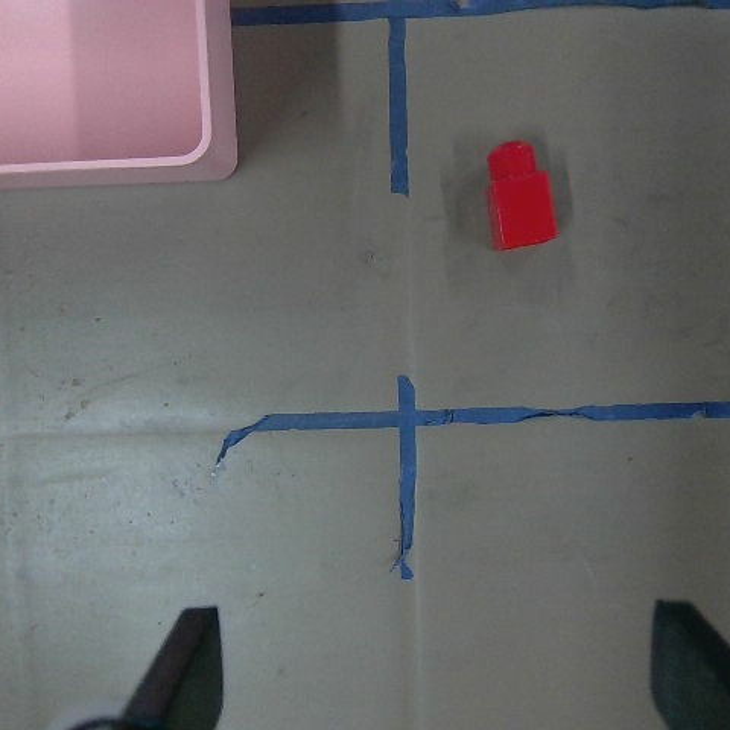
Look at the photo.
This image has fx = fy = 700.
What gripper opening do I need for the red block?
around 34 millimetres
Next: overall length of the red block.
around 60 millimetres
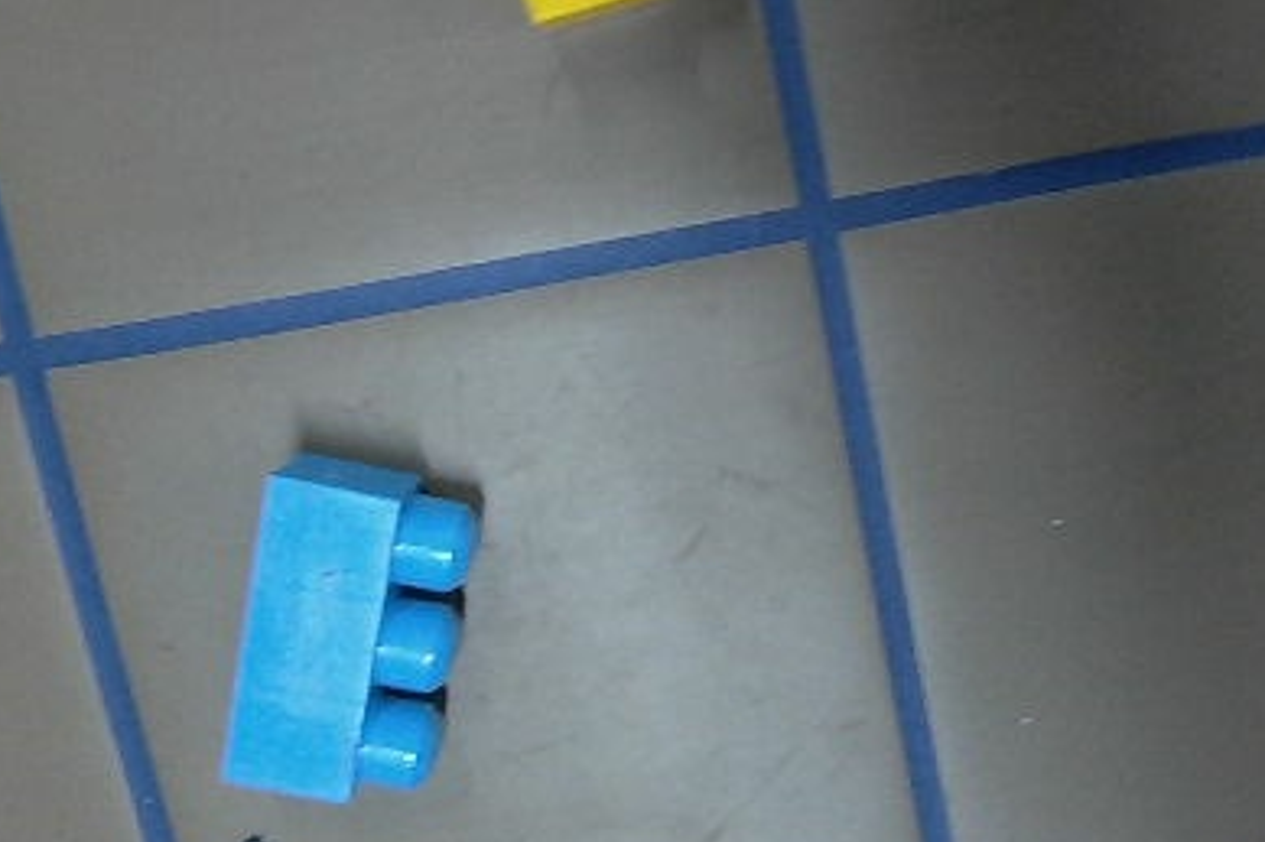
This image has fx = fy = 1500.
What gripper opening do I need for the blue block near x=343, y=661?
around 59 millimetres
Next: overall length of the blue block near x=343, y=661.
around 100 millimetres
